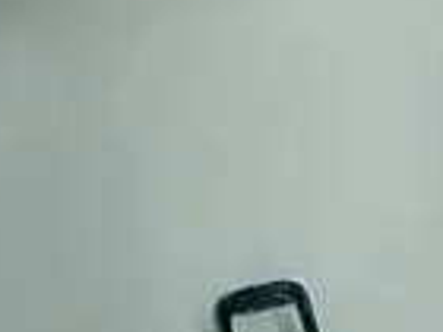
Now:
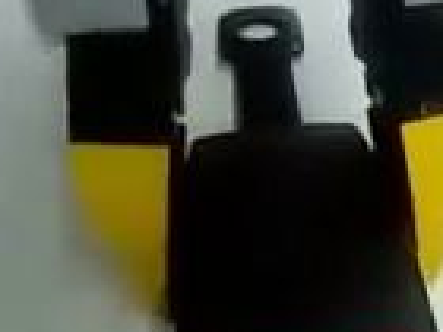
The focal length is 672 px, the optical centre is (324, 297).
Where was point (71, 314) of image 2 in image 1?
out of view
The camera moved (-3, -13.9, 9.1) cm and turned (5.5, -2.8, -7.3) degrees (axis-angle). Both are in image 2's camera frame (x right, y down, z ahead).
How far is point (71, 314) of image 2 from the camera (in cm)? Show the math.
In image 1: out of view, so can't triangulate
Estimated depth ≈ 16.0 cm
